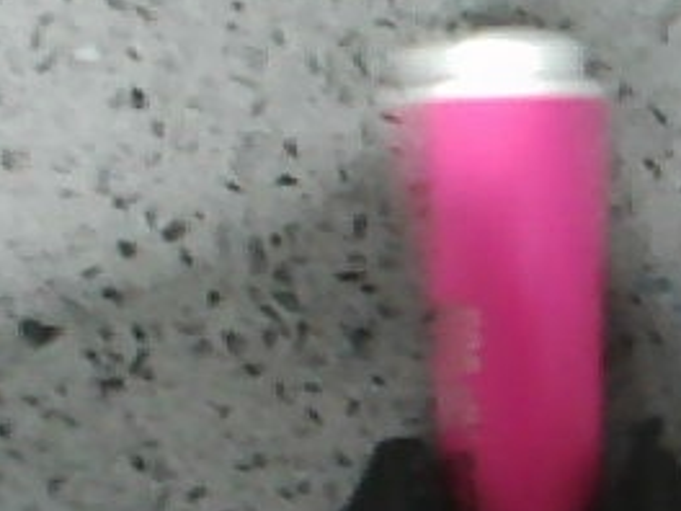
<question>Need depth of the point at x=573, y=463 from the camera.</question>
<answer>approx. 10.5 centimeters</answer>
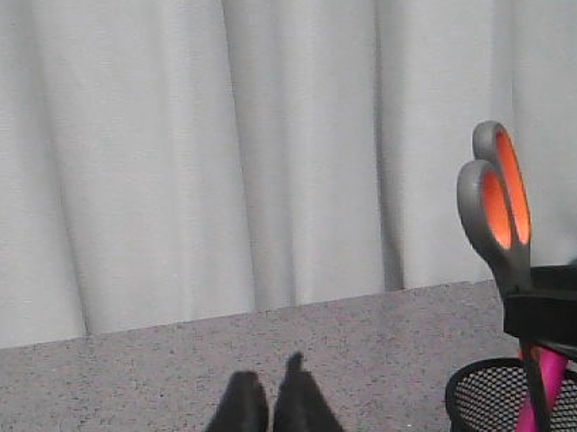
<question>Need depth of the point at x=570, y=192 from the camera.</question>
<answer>approx. 75.8 centimeters</answer>
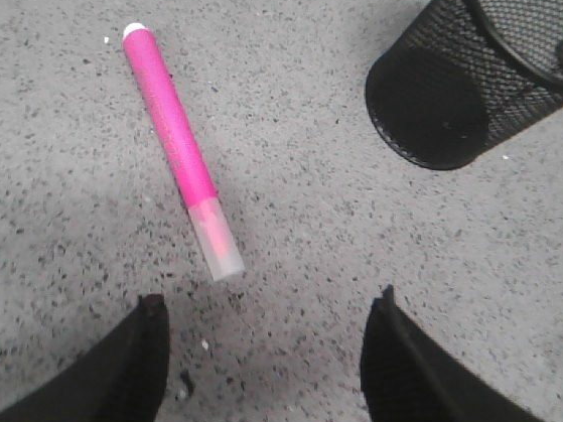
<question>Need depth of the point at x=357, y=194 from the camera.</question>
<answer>approx. 26.8 centimeters</answer>
